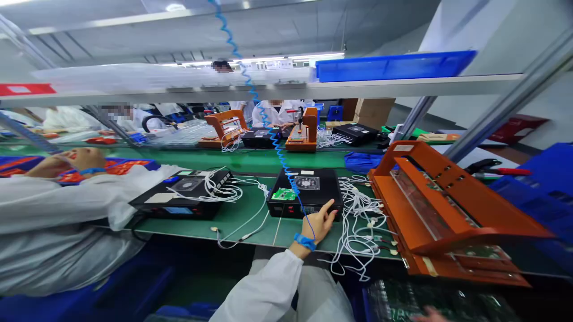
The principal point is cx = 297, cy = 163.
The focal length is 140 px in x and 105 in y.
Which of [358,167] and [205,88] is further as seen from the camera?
[358,167]

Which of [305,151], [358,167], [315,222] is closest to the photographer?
[315,222]

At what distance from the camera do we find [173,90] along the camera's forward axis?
0.456 meters

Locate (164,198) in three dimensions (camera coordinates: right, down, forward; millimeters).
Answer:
(-453, 160, 474)

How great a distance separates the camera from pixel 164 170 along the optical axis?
0.663m

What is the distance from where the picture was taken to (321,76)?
39.1 cm

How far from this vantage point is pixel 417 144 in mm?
441

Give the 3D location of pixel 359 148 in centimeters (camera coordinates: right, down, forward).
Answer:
(44.0, -12.9, 97.3)

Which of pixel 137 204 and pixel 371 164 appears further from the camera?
pixel 371 164

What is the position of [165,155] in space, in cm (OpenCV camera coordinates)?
(-116.4, -8.6, 122.4)

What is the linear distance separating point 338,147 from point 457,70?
68.9cm

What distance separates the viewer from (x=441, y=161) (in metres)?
0.354

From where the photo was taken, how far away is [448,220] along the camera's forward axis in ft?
0.942

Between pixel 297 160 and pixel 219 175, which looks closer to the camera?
pixel 219 175

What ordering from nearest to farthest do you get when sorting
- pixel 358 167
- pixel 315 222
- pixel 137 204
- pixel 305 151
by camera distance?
1. pixel 315 222
2. pixel 137 204
3. pixel 358 167
4. pixel 305 151

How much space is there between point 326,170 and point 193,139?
3.605 feet

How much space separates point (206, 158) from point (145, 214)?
73.6cm

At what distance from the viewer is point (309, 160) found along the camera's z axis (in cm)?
105.3

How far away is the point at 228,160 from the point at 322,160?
80.3cm

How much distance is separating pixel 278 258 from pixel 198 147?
1143 millimetres

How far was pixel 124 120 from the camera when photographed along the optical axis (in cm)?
149.2

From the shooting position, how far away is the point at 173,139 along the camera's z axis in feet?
3.666

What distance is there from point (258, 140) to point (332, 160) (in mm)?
556
